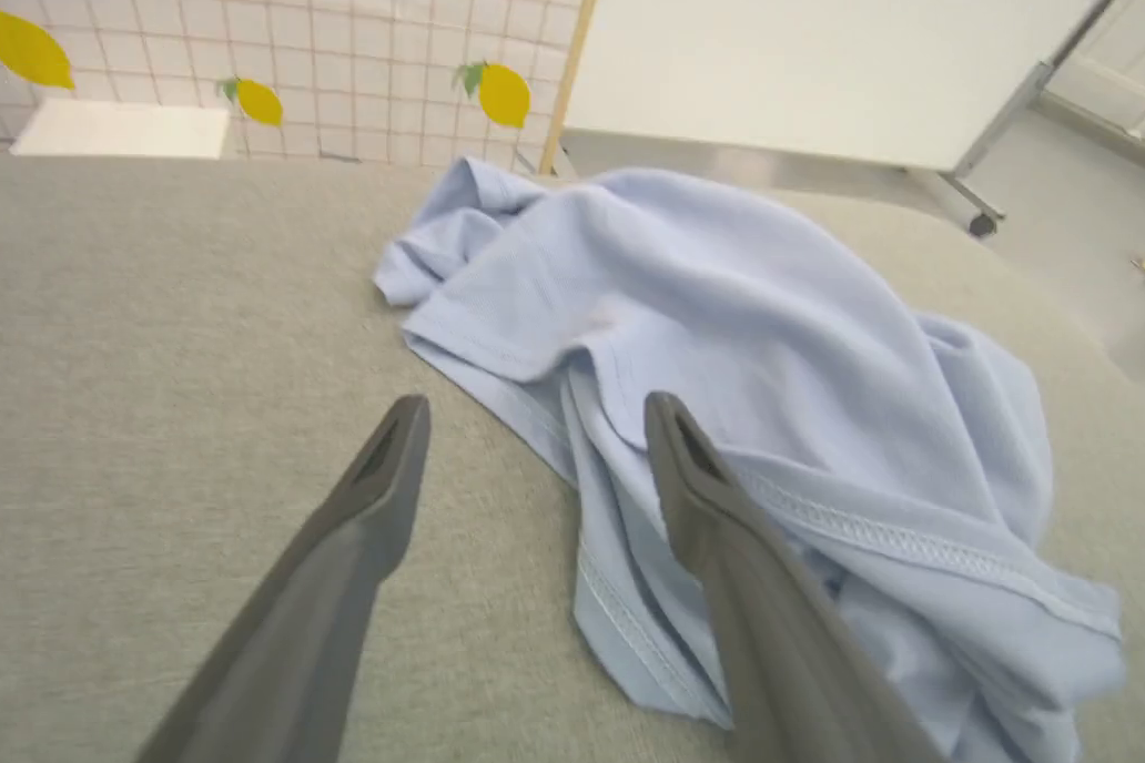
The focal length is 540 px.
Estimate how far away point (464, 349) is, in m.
0.233
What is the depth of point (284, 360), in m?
0.217
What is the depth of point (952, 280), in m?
0.418
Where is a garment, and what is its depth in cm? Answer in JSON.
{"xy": [624, 286], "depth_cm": 22.7}
